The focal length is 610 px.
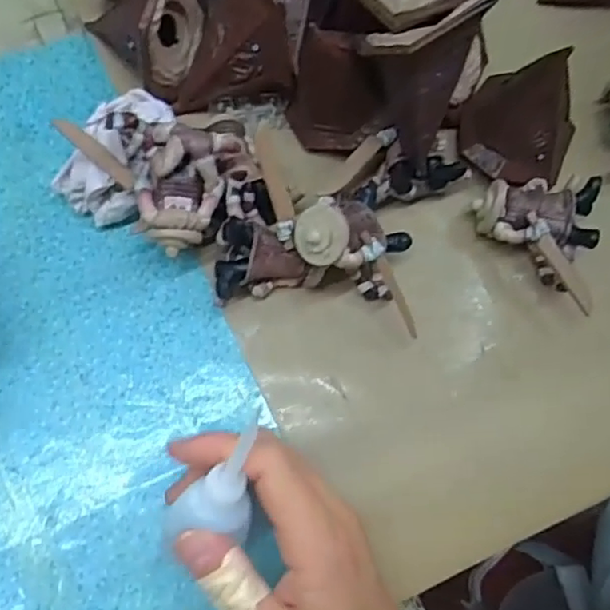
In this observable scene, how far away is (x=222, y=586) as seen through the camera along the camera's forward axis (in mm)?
215

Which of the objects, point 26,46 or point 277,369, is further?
point 26,46

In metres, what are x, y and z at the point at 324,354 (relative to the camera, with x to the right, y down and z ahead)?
(0.009, 0.028, 0.324)

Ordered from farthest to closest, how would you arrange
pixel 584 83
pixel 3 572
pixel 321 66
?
pixel 584 83 → pixel 321 66 → pixel 3 572

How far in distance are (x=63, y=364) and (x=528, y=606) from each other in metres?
0.482

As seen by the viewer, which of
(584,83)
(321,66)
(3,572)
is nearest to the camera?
(3,572)

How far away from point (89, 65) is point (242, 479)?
0.262 meters

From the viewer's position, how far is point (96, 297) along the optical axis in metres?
0.311

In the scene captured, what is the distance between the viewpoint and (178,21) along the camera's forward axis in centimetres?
34.7

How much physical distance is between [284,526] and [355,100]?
21.5cm

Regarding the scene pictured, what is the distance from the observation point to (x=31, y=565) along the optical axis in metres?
0.262

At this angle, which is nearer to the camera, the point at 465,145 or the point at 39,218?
the point at 39,218

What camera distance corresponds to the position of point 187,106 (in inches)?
13.71

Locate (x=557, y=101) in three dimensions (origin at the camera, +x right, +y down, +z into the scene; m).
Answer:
(0.121, -0.096, 0.339)

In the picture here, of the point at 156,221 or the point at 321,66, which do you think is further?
the point at 321,66

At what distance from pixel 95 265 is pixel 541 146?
242 mm

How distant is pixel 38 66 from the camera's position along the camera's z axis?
350mm

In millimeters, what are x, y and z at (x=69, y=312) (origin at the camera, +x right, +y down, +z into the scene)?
(-123, 5, 305)

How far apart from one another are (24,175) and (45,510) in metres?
0.181

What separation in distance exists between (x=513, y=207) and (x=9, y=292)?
26.5 centimetres

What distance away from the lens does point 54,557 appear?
26.4 centimetres

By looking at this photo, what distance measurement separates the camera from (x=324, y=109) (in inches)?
13.19

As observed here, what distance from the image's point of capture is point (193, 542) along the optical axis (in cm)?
22.1
